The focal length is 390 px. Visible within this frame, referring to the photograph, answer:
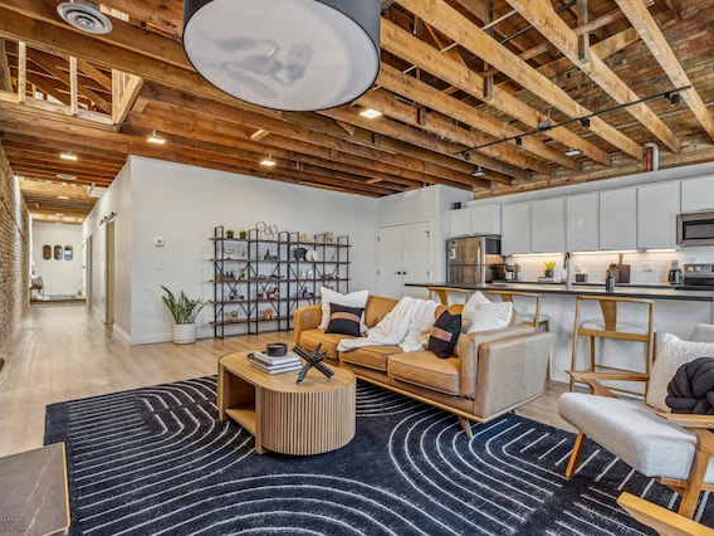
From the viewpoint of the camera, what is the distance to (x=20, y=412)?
2944mm

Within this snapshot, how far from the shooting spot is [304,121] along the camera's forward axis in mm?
4227

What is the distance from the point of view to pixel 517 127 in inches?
211

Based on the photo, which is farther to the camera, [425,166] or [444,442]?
[425,166]

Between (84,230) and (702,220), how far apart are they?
50.7 feet

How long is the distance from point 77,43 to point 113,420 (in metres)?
2.78

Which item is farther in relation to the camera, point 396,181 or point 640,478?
point 396,181

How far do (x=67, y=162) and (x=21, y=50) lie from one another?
8.46ft

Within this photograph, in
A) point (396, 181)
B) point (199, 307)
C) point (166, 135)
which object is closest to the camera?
point (166, 135)

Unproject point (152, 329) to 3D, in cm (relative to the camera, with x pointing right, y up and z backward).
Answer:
(-299, -89, -569)

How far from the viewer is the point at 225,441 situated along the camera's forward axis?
2492 millimetres

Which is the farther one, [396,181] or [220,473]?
[396,181]

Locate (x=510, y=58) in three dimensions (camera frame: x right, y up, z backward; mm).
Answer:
(1247, 1696, -3169)

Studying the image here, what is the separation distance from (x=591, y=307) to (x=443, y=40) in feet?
9.83

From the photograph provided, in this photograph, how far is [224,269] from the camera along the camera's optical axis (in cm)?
650

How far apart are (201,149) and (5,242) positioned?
2662 millimetres

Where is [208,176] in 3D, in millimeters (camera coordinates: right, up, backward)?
(-2408, 1471, -6281)

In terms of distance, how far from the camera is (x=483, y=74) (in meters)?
3.63

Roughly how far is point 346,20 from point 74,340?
256 inches

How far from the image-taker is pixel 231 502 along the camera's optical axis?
6.07 ft

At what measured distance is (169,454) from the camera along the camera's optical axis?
2.31 metres

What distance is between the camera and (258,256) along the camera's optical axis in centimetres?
679

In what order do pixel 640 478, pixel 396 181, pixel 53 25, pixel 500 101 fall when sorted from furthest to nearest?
pixel 396 181, pixel 500 101, pixel 53 25, pixel 640 478
